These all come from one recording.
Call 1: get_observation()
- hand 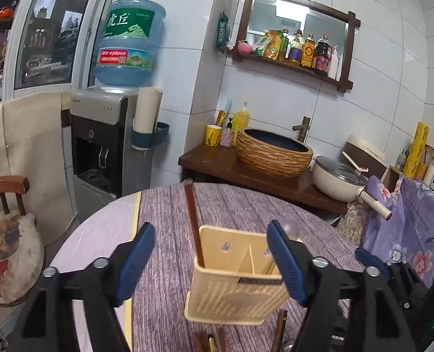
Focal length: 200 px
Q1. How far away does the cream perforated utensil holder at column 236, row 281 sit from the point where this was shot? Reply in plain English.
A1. The depth is 18.4 centimetres.

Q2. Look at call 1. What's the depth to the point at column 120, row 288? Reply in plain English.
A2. That's 5.6 centimetres.

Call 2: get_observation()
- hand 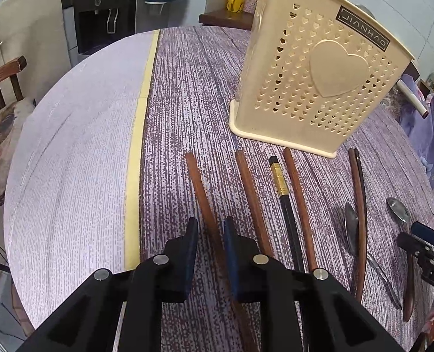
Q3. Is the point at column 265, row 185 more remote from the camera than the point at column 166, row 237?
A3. Yep.

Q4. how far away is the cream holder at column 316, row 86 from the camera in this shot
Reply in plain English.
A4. It's 13.0 centimetres away.

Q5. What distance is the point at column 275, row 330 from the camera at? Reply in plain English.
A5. It's 4.0 centimetres away.

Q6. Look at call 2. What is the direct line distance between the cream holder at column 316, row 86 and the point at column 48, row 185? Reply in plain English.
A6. I get 23.6 centimetres.

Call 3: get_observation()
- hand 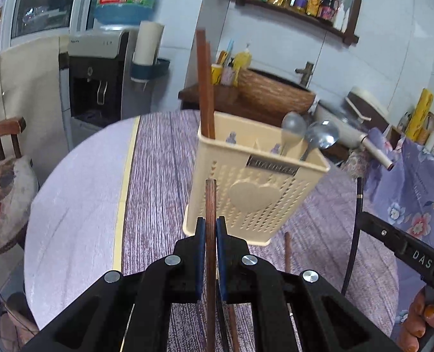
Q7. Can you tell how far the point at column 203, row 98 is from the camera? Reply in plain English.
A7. Roughly 14.9 centimetres from the viewpoint.

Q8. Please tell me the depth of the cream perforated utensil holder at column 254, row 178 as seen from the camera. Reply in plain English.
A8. The cream perforated utensil holder at column 254, row 178 sits about 19.1 centimetres away.

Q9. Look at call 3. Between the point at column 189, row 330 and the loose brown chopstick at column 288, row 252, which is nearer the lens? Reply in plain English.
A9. Pretty sure it's the point at column 189, row 330.

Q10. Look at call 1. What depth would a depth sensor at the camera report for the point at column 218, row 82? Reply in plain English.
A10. I'd estimate 104.3 centimetres.

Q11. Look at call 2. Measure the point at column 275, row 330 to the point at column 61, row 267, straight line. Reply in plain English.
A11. About 13.6 centimetres, straight-line.

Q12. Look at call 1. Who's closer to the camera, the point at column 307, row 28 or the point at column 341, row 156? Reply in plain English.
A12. The point at column 307, row 28, I think.

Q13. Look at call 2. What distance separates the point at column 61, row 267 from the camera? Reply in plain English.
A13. The depth is 9.2 centimetres.

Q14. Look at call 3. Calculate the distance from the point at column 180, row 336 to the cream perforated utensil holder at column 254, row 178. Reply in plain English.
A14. Around 18.8 centimetres.

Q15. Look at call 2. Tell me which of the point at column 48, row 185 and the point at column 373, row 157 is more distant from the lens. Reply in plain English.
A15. It's the point at column 373, row 157.

